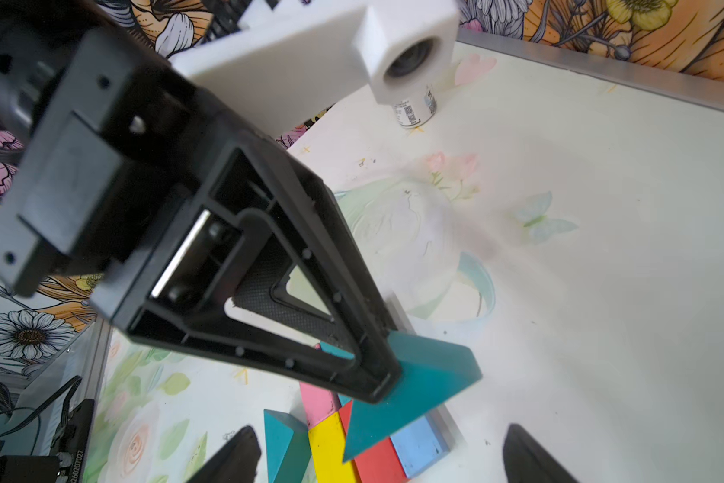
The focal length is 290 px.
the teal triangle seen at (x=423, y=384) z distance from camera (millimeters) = 104
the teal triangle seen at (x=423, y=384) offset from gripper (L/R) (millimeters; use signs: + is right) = +15
